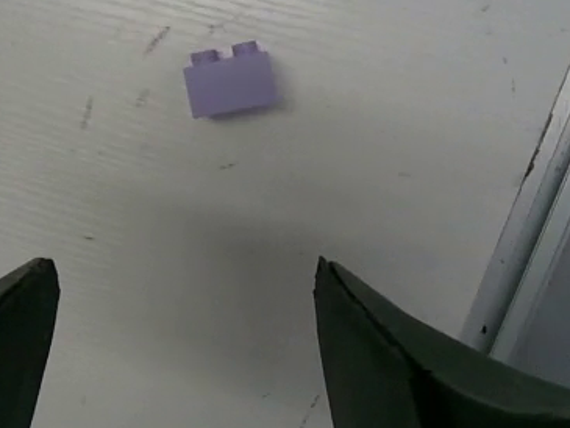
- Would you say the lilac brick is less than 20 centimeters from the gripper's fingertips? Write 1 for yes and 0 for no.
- 1
